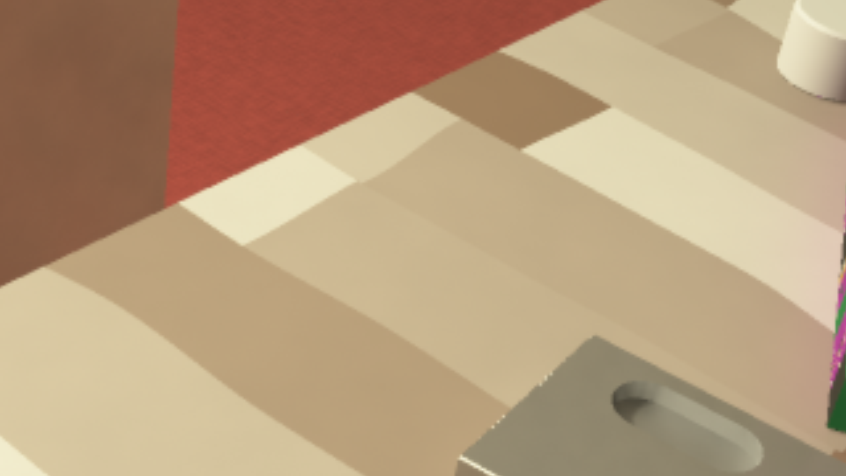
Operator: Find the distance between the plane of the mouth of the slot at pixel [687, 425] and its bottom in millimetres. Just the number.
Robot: 6
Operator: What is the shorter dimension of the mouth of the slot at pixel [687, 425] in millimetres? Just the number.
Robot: 22
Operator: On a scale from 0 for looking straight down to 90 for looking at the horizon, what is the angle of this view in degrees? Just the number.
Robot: 56
